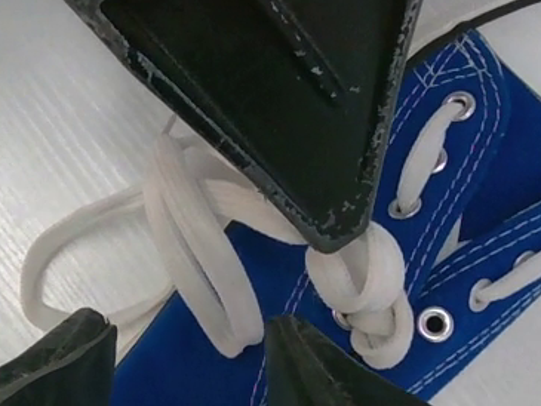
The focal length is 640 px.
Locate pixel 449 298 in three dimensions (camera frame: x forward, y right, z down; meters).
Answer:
(0.175, 0.047, 0.026)

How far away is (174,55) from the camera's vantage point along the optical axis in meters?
0.113

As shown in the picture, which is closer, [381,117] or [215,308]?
[381,117]

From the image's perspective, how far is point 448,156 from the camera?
7.40 inches

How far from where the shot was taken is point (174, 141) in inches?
7.55

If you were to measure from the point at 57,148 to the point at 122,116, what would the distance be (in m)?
0.025

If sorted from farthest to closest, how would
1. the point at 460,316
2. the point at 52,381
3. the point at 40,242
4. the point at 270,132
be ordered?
1. the point at 40,242
2. the point at 460,316
3. the point at 270,132
4. the point at 52,381

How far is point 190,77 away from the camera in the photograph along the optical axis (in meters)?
0.116

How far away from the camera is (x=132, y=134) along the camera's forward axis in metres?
0.219

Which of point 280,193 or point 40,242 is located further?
point 40,242

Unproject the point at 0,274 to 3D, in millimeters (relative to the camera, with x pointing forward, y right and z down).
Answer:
(214, -95, 25)

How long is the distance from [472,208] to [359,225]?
59mm

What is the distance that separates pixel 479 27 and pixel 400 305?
91 millimetres

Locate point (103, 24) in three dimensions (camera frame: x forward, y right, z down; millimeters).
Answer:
(106, -28, -30)

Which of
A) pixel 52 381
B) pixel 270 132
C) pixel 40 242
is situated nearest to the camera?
pixel 52 381

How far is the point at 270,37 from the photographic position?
11.8 cm

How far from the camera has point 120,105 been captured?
0.219m

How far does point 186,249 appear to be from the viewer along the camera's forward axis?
0.183 metres

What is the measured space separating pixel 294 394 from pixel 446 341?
73 millimetres

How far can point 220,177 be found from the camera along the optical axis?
190 mm

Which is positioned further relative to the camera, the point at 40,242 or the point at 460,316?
the point at 40,242
